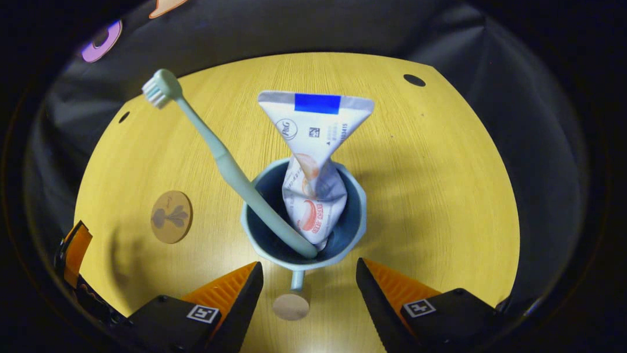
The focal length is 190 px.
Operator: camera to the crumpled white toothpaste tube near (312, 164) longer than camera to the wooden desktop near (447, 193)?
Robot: No
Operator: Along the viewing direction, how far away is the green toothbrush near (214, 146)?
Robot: Around 8.8 cm
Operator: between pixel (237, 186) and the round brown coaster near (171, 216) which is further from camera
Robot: The round brown coaster near (171, 216)
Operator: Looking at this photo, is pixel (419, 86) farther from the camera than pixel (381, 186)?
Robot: Yes
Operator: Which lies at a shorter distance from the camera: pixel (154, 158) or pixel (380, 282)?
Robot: Pixel (380, 282)
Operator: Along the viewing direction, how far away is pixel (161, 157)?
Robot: Around 24.5 cm
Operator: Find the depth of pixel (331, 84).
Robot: Around 31.1 cm
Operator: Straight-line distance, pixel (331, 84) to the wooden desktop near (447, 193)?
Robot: Around 28.6 cm
